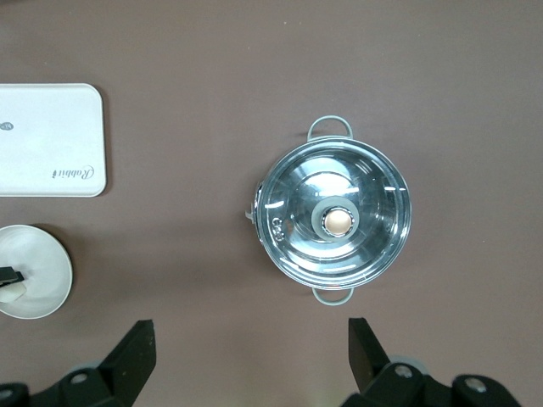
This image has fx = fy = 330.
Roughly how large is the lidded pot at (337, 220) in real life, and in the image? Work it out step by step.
Real size ≈ 24.2 cm
Opposite edges: (281, 269), (386, 157)
Apparent size = √((386 - 281)² + (269 - 157)²) = 154 px
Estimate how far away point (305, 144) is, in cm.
50.6
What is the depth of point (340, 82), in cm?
61.4
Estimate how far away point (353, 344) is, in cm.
14.2
